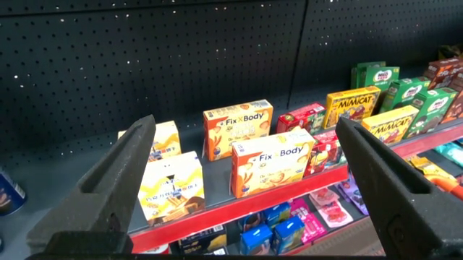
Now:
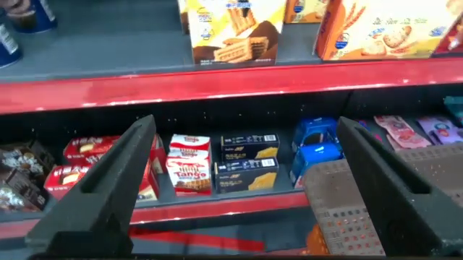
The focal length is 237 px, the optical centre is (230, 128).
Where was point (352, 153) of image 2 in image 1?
on the gripper
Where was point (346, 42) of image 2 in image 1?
[248, 188]
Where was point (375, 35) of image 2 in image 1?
[264, 181]
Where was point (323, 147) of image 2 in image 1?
[259, 230]
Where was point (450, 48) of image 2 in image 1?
[311, 173]
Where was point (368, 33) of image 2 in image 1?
[259, 181]
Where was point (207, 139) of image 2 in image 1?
[166, 244]
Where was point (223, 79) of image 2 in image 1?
[171, 229]
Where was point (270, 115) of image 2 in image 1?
hidden
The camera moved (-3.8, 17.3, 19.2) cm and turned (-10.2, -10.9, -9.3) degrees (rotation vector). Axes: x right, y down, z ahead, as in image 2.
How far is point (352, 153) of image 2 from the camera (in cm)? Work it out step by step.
In image 1: it moves with the camera, so can't triangulate
Depth ~ 10.8 cm
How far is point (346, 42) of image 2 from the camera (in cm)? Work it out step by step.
In image 1: (248, 188)
Lens distortion: small
Without the rotation = (248, 188) rotated by (10.2, 10.9, 9.3) degrees = (287, 152)
Parallax in y = 152 - 42 = 110 px
Pixels from centre = 152 - 128 = 24 px
Depth = (focal length * move down - pixels from centre * move ahead) / parallax = (237 * 17.3 - 24 * 19.2) / 110 = (4100.1 - 460.8) / 110 = 3639.3 / 110 = 33.1 cm
